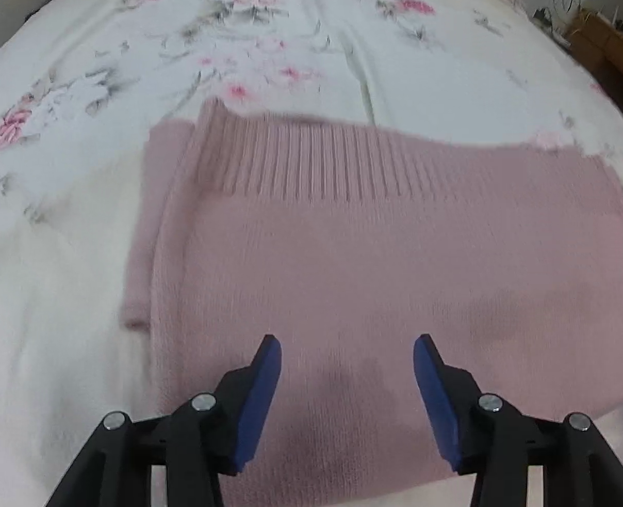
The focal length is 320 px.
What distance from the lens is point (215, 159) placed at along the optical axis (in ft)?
0.698

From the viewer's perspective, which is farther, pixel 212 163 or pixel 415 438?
pixel 212 163

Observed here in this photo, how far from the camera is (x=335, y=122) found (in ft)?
0.822

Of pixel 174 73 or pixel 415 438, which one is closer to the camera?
pixel 415 438

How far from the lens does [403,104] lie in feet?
0.950

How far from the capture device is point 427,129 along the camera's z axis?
0.891 feet

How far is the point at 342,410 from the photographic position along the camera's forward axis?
0.143m

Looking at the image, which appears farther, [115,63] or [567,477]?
[115,63]

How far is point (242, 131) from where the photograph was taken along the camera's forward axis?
0.233m

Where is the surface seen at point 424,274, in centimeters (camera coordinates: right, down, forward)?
(7.2, 1.3, 19.0)

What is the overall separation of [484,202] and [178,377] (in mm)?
246

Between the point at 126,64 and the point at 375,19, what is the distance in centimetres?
38.6

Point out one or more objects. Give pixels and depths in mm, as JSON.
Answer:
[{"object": "pink knitted sweater", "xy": [372, 257], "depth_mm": 194}]

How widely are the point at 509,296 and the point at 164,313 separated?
0.218m

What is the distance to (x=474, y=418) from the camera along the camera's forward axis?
0.068 metres

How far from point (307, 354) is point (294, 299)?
32mm

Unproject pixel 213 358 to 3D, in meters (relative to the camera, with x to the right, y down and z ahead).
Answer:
(-0.049, 0.051, 0.145)

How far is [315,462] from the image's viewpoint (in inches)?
4.99
